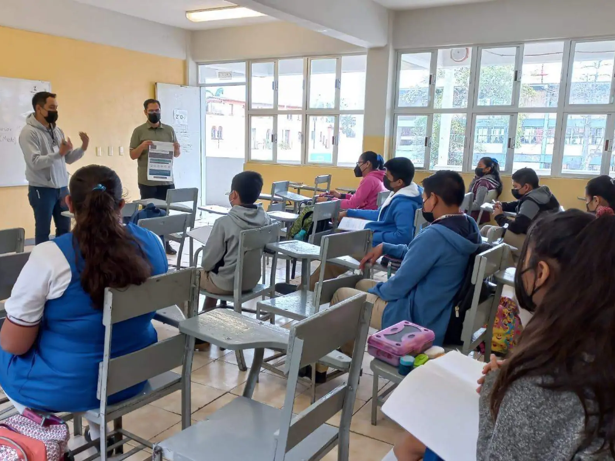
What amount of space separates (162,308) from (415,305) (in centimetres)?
105

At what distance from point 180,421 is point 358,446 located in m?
0.78

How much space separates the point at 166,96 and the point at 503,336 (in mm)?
6401

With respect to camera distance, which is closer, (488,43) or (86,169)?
(86,169)

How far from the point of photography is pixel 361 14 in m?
5.95

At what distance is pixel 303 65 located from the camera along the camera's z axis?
7.51 metres

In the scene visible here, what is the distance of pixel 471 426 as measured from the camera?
1117mm

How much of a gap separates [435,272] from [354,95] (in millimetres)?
5556

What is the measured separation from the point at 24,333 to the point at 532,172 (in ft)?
13.6

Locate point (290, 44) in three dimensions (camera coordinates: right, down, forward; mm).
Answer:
(-254, -2802, 7381)

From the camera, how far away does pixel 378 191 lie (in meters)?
4.42

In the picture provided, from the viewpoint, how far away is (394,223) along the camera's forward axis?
3300 mm

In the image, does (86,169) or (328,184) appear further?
(328,184)

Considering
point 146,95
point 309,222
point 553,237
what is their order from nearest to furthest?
point 553,237
point 309,222
point 146,95

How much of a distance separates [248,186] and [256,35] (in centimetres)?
543

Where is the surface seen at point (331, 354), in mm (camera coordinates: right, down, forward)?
(95, 476, 1884)

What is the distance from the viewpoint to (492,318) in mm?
2303

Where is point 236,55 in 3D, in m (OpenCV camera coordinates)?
(-1.13, -2.79, 7.87)

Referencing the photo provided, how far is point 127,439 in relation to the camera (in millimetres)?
1920

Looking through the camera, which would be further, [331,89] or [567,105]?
[331,89]

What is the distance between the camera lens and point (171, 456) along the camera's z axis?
4.14 ft

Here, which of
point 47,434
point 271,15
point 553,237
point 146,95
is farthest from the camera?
point 146,95

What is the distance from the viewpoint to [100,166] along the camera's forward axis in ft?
5.45
